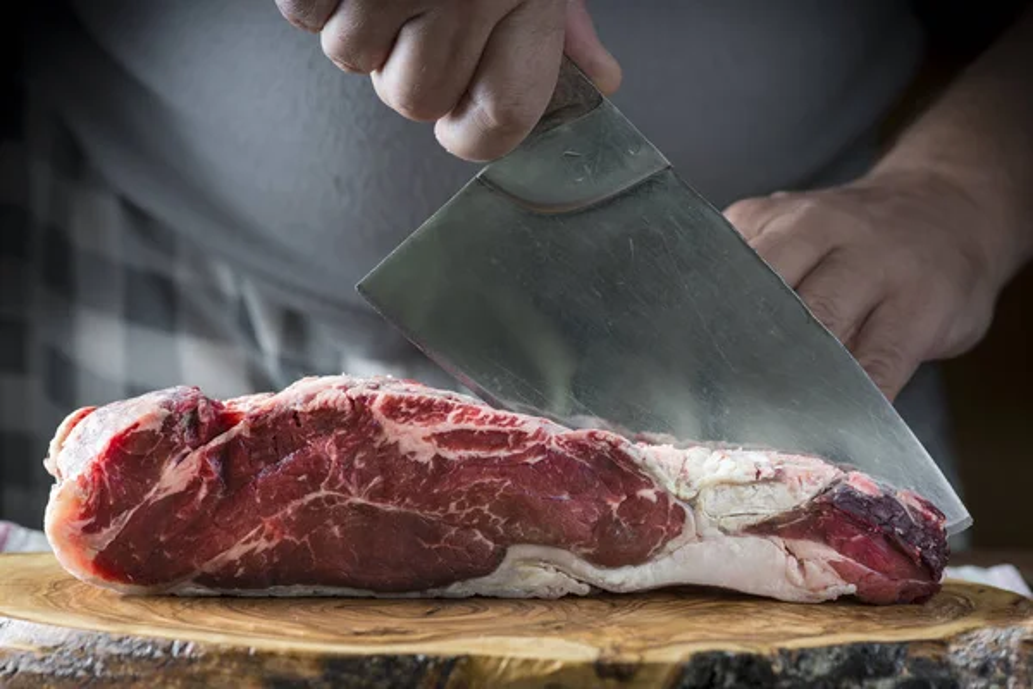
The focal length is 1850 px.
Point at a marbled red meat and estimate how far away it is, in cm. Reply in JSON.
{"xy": [453, 507], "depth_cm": 54.6}
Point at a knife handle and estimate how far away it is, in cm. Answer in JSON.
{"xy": [569, 99], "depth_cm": 60.5}
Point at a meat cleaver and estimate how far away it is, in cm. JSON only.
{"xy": [630, 309], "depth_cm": 60.5}
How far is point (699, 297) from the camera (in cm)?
60.2
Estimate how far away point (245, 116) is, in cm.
87.8
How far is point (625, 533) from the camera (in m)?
0.548
